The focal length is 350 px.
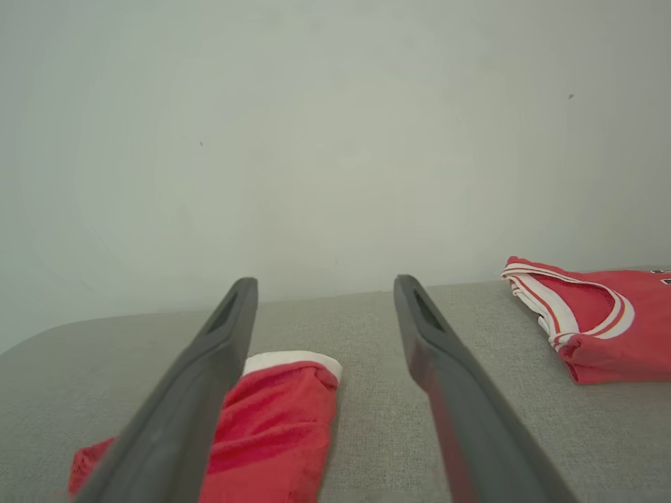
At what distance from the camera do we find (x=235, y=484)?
0.658 ft

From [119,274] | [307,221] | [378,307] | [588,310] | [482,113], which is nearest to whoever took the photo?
[588,310]

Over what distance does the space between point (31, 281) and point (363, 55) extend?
881 millimetres

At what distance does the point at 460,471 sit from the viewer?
0.061 m

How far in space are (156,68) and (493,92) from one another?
1.753 feet

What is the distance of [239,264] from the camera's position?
671 mm

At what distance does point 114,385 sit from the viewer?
1.203 ft

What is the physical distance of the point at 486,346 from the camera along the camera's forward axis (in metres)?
0.316

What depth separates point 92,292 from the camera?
760mm

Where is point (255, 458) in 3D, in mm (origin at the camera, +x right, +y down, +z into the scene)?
(-53, 137, 215)

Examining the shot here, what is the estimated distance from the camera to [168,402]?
0.216 feet

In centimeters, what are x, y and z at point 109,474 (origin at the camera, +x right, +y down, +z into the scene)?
(-3.7, 3.6, 5.2)

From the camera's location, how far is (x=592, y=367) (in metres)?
0.249

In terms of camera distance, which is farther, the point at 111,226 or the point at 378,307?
the point at 111,226

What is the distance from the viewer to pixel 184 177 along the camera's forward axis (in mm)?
634

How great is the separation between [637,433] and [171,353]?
0.453 m

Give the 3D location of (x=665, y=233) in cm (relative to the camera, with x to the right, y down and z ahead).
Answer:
(52.1, -2.9, 52.1)

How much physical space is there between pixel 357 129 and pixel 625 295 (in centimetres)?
41.3

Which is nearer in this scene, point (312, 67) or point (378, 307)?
point (378, 307)

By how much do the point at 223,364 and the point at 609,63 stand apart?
2.051 ft

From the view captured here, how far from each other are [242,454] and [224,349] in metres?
0.182

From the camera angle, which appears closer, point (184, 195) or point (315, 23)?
point (315, 23)

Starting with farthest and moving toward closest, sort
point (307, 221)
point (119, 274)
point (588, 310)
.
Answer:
point (119, 274)
point (307, 221)
point (588, 310)
